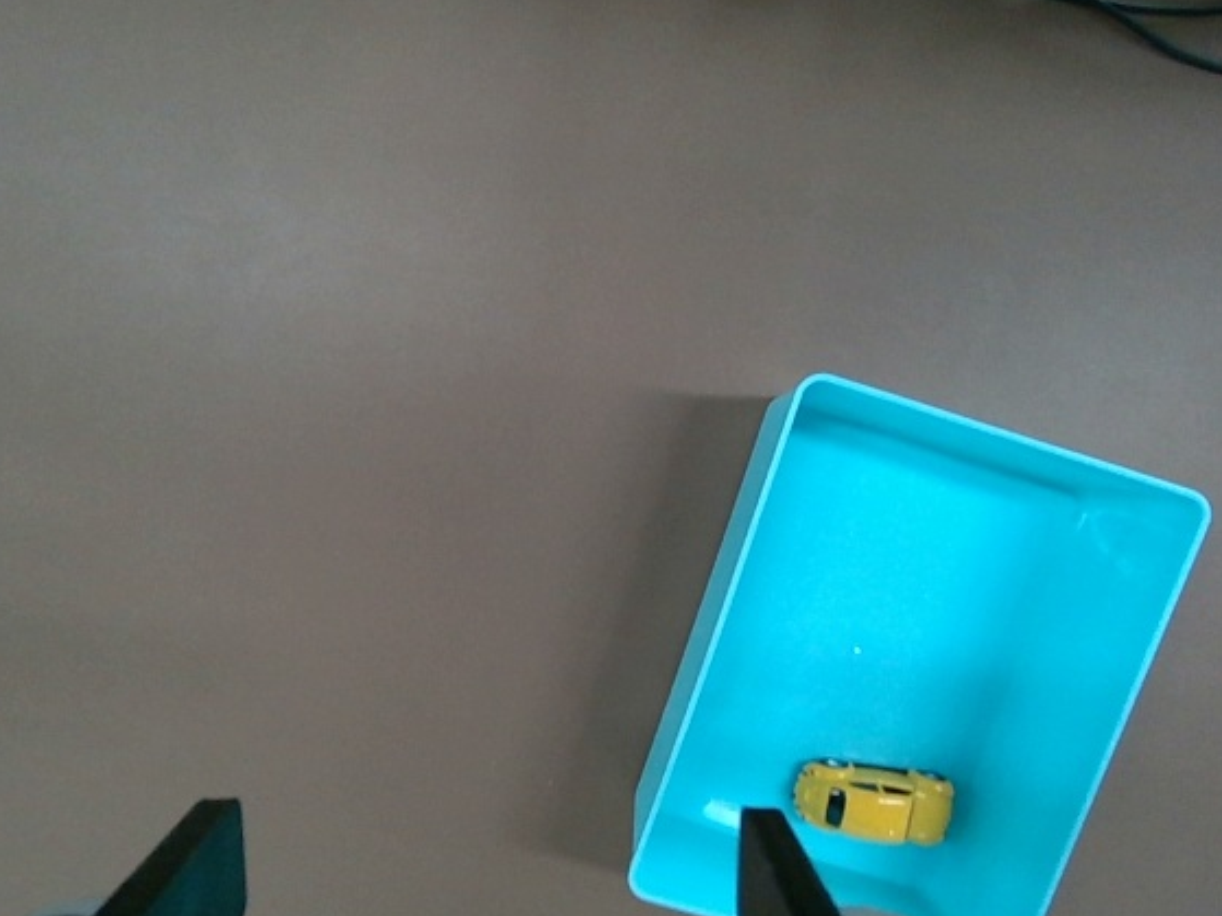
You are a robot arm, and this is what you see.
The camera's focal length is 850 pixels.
Q1. Okay, and how long is the yellow beetle car? Tell me briefly.
A1. About 102 millimetres.

Q2. Planning a pinch grasp: is the yellow beetle car narrower than the 80 millimetres finger gap?
A2. Yes.

Q3. Compute the norm of the vector from the turquoise bin at (x=945, y=591) to the yellow beetle car at (x=877, y=803). Tell me briefly.
A3. 147 millimetres

Q4. please estimate depth for the turquoise bin
Answer in a sentence.
A4. It's about 566 millimetres away.

Q5. distance camera the yellow beetle car
Tell me briefly.
A5. 549 millimetres or so.

